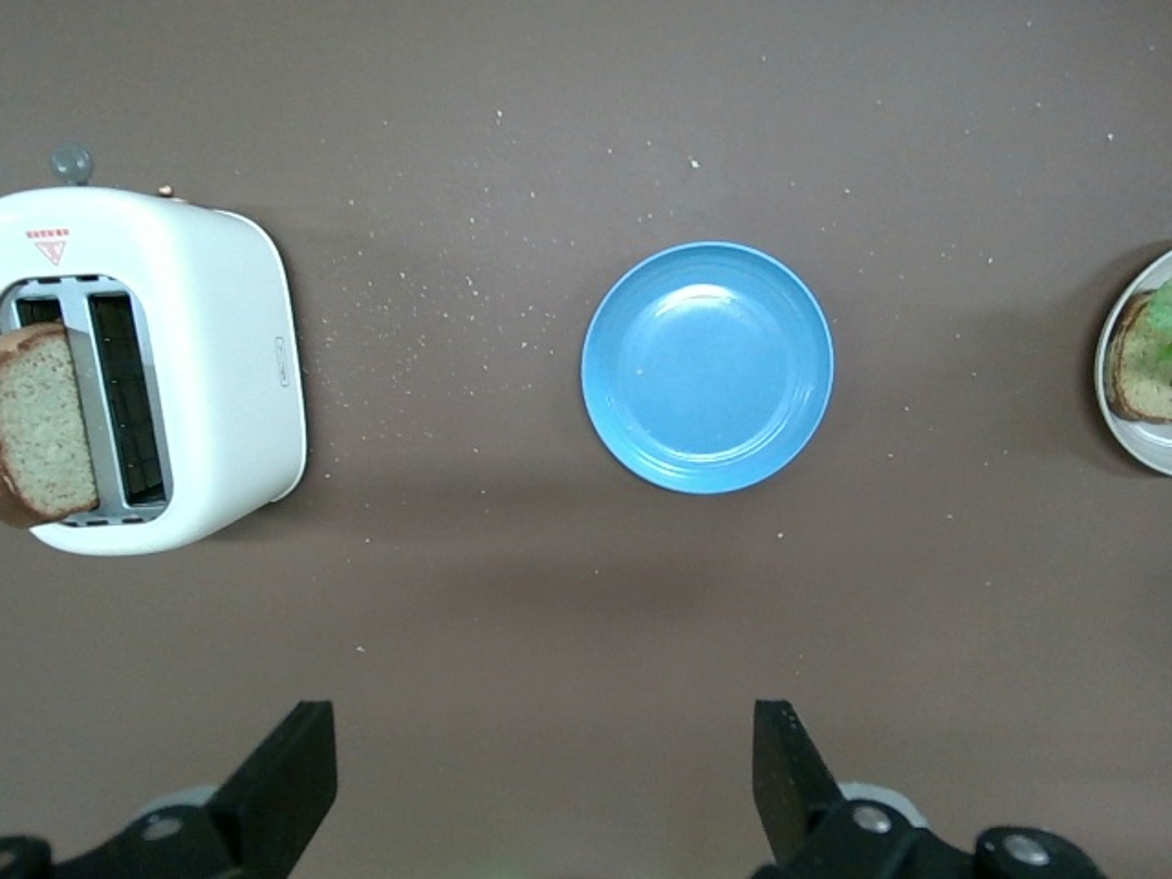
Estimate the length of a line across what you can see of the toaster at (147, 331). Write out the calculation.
Real span: about 21.2 cm
Opposite edges: (129, 192), (175, 546)
Span in pixels = sqrt((175 - 129)^2 + (546 - 192)^2) = 357 px
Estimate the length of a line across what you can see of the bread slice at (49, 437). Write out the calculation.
Real span: about 11.2 cm
Opposite edges: (49, 325), (49, 520)
Span in pixels = 520 - 325 = 195 px
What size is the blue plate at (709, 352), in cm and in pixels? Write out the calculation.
Real span: about 19.7 cm
Opposite edges: (707, 242), (707, 493)
Span in pixels = 493 - 242 = 251 px
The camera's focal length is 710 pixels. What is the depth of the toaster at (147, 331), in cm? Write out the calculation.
Depth = focal length * real span / span in pixels = 710 * 21.2 / 357 = 42.2 cm
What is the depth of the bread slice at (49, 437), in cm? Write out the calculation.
Depth = focal length * real span / span in pixels = 710 * 11.2 / 195 = 40.8 cm
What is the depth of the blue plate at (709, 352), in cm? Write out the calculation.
Depth = focal length * real span / span in pixels = 710 * 19.7 / 251 = 55.7 cm
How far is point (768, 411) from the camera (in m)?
0.577
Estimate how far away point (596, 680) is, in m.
0.631
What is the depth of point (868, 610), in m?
0.620
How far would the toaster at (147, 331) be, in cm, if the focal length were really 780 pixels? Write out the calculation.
Depth = focal length * real span / span in pixels = 780 * 21.2 / 357 = 46.3 cm
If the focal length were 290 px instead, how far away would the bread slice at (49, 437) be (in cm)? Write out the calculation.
Depth = focal length * real span / span in pixels = 290 * 11.2 / 195 = 16.7 cm
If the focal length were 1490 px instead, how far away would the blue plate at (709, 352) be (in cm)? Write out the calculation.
Depth = focal length * real span / span in pixels = 1490 * 19.7 / 251 = 116.9 cm
